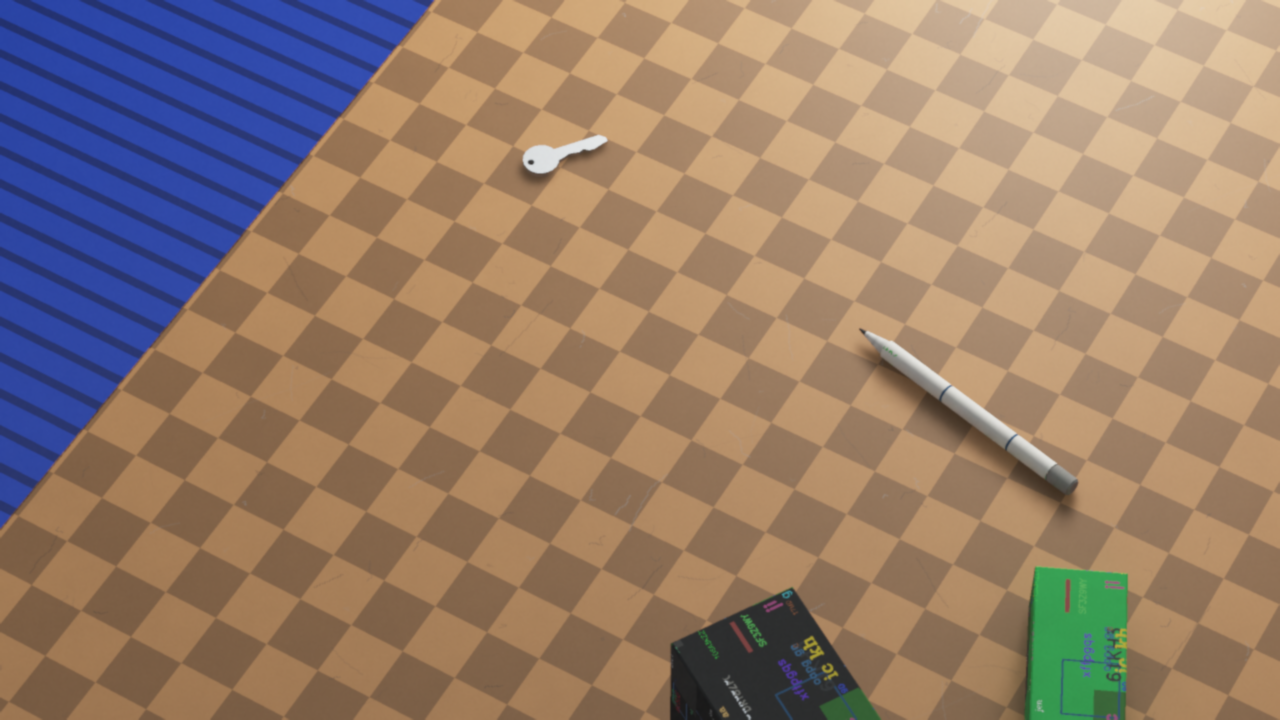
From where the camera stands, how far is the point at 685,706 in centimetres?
158.7

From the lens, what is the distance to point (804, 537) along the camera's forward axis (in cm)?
179.7

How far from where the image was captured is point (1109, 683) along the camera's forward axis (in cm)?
170.0

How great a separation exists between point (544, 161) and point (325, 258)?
133mm

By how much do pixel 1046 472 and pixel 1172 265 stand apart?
0.525ft

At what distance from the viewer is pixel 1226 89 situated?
1971 mm

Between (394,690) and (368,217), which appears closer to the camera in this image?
(394,690)

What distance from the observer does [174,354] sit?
186.6 centimetres

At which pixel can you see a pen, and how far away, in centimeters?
(974, 414), 183.0 centimeters

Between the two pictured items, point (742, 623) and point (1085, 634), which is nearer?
point (742, 623)

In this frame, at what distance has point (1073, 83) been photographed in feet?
6.48

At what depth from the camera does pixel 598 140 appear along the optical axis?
194.7cm

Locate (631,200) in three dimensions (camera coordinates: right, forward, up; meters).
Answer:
(-0.005, 1.926, 0.087)

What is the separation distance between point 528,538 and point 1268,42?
1.731ft

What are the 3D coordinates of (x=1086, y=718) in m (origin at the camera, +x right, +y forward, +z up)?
(0.213, 1.689, -0.171)

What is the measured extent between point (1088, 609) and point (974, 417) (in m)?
0.15

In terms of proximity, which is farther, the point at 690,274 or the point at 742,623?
the point at 690,274

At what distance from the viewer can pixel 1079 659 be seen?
1708mm
